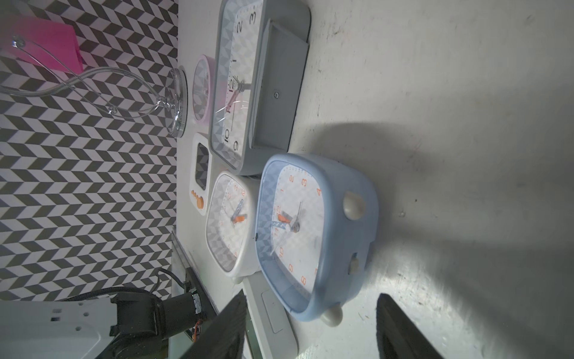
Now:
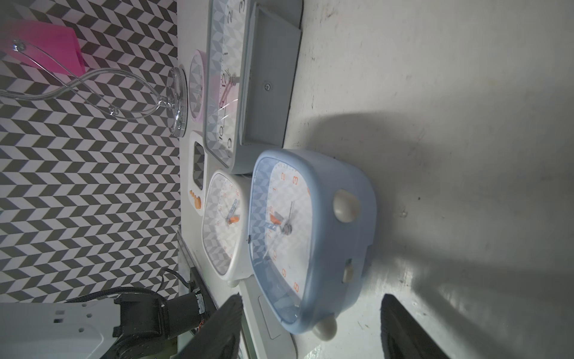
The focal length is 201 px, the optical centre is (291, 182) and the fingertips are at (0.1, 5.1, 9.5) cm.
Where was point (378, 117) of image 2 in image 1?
[379, 127]
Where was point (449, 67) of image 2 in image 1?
[443, 87]
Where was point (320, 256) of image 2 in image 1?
[330, 250]
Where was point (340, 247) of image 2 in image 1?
[347, 242]
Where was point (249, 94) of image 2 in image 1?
[260, 101]
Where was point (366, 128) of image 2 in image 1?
[368, 136]
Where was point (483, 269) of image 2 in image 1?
[471, 262]
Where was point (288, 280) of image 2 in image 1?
[295, 274]
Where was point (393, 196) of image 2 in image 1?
[393, 198]
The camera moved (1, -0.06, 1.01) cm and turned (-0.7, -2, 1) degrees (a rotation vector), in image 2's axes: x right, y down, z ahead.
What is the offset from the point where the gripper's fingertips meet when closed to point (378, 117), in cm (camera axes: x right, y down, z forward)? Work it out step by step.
In image 1: (379, 127)
Lens distortion: small
Corrected for the turn = (379, 127) rotated by (0.7, 2, -1) degrees = (387, 122)
Disparity in x = 387 - 378 = 9 px, too small to triangulate
Depth: about 10.6 cm
Right of the camera: about 4.6 cm
Down from the camera: about -3.2 cm
From the fingertips = (right, down, depth) - fingertips = (4.6, -3.2, 10.6) - (0.1, 5.1, 9.5) = (4.5, -8.3, 1.1) cm
Would the fingertips close on that exact spot? no
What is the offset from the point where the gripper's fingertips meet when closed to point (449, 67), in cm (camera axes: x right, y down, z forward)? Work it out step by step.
In image 1: (443, 87)
Lens distortion: small
Corrected for the turn = (443, 87) rotated by (0.7, 2, -1) degrees = (454, 78)
Disparity in y = 78 - 67 = 11 px
Pixels from centre = 78 - 182 = -104 px
Depth = (focal length * move down - pixels from centre * move ahead) / disparity = (201 * (-0.06) - (-104) * 1.01) / 11 = (-12.06 - (-105.04)) / 11 = 92.98 / 11 = 8.5 cm
Right of the camera: about 6.7 cm
Down from the camera: about -4.5 cm
From the fingertips = (right, down, depth) - fingertips = (6.7, -4.5, 8.5) - (0.1, 5.1, 9.5) = (6.6, -9.6, -1.0) cm
Would the fingertips close on that exact spot? no
